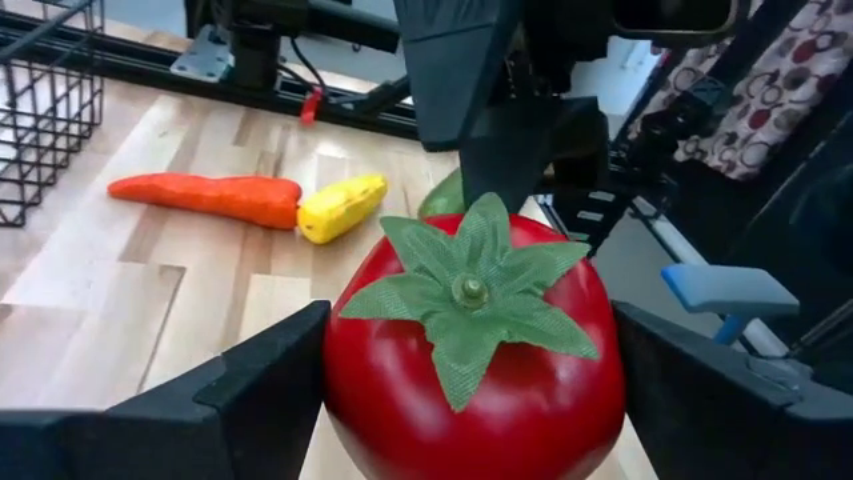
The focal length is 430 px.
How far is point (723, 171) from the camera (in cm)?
214.3
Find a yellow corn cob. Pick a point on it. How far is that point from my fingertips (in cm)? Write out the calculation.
Where the fingertips would meet: pixel (470, 319), depth: about 11.0 cm
Yellow corn cob: pixel (336, 208), depth: about 35.8 cm
Forward = object depth - fingertip depth = 35.8 - 11.0 = 24.8 cm
Right of the fingertips: about -8.8 cm
Down from the fingertips: about -4.8 cm
Straight-line distance = sqrt(forward^2 + right^2 + down^2) = sqrt(24.8^2 + (-8.8)^2 + (-4.8)^2) = 26.7 cm
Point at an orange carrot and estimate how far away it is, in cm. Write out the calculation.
Location: (253, 199)
Edges: (127, 178), (295, 206)
Apparent size = sqrt((295 - 127)^2 + (206 - 178)^2) = 170 px
Real size: about 13.1 cm
Depth = focal length * real size / apparent size = 430 * 13.1 / 170 = 33.1 cm
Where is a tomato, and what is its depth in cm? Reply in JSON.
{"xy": [535, 431], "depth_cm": 7.5}
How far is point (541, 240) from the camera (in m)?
0.10
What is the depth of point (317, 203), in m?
0.35
